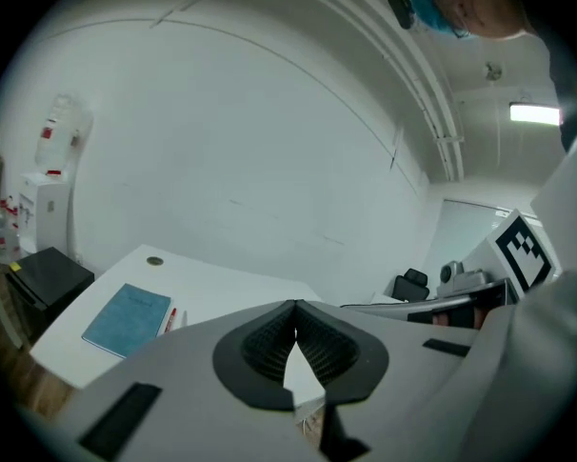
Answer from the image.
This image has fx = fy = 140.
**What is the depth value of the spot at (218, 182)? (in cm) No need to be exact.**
That's 75 cm.

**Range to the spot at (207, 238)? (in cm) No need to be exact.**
Approximately 79 cm.

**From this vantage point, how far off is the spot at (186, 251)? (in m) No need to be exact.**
Depth: 0.76 m.

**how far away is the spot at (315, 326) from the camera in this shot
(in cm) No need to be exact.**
Looks like 7 cm.

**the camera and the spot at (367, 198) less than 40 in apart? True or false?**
false

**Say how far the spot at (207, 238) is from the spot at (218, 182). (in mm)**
Around 335 mm, point to point.

